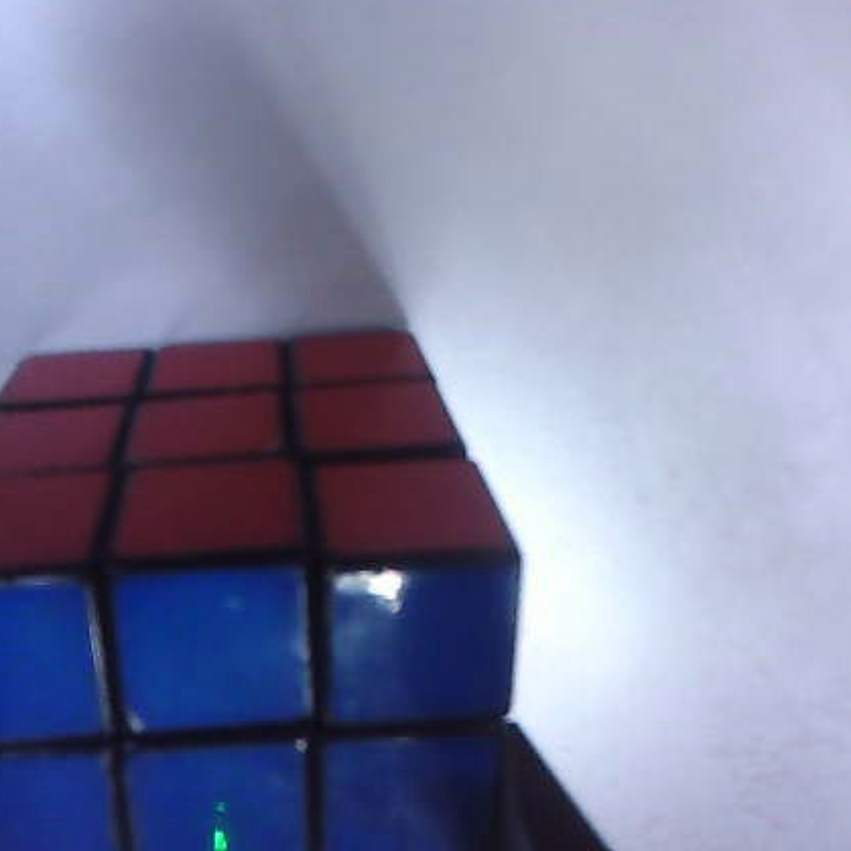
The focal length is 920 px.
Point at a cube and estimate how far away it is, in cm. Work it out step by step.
Location: (210, 592)
Edge pixels: (202, 466), (216, 726)
Span in pixels = √((216 - 202)² + (726 - 466)²) = 260 px
Physical span ≈ 2.6 cm
Distance = focal length · physical span / span in pixels = 920 · 2.6 / 260 = 9.2 cm
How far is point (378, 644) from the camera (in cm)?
8.7
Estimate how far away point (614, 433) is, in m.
0.145
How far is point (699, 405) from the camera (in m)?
0.144
